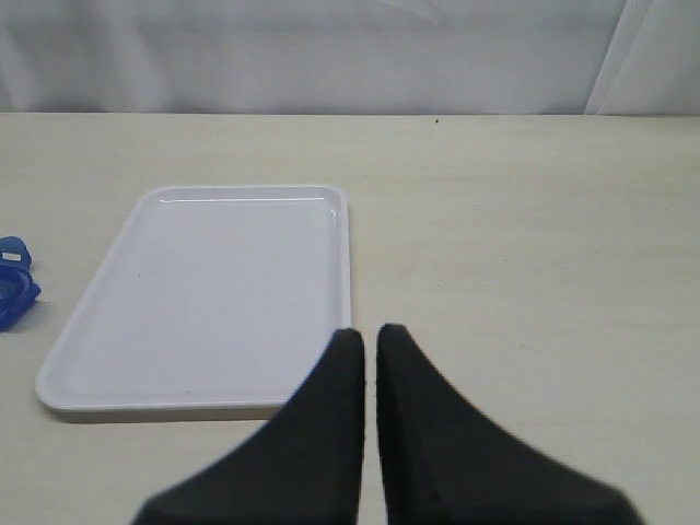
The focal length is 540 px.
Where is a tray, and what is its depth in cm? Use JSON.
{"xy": [214, 301], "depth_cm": 41.8}
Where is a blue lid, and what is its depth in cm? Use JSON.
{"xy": [20, 290], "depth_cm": 40.6}
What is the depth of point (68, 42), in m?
0.660
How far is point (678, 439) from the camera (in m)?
0.325
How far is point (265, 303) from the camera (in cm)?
41.7
